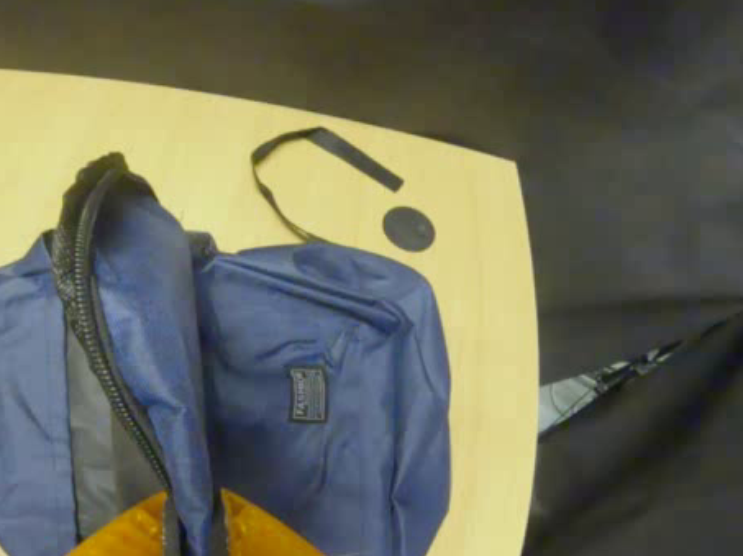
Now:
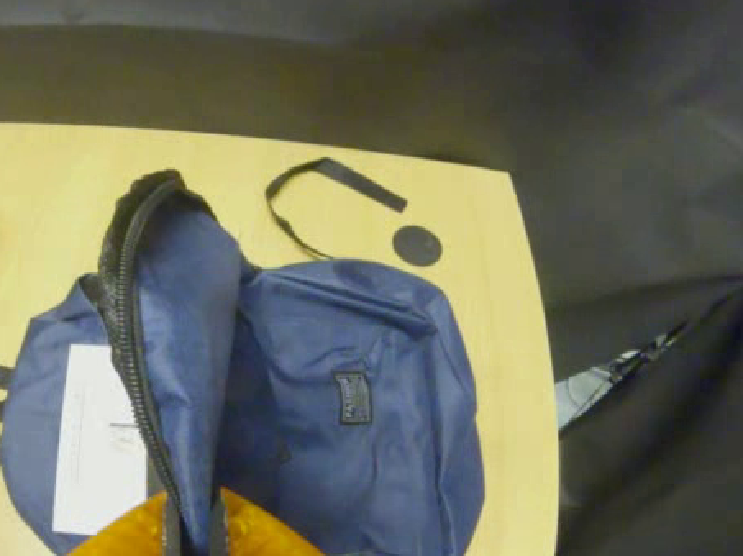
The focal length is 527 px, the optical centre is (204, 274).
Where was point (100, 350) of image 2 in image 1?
[54, 311]
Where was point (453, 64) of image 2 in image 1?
[465, 39]
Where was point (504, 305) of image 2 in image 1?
[494, 301]
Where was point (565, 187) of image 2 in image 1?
[572, 183]
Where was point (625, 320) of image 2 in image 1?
[619, 331]
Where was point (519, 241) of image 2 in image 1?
[518, 235]
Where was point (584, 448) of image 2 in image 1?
[561, 458]
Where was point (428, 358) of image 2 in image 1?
[399, 355]
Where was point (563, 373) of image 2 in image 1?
[549, 377]
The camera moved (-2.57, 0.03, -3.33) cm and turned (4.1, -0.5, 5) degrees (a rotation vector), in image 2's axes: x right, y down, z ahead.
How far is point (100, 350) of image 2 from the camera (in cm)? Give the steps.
In image 1: (54, 311)
Lens distortion: too large to triangulate
Estimated depth ≈ 43.5 cm
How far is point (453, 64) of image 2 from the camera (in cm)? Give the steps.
In image 1: (465, 39)
Lens distortion: too large to triangulate
Estimated depth ≈ 45.7 cm
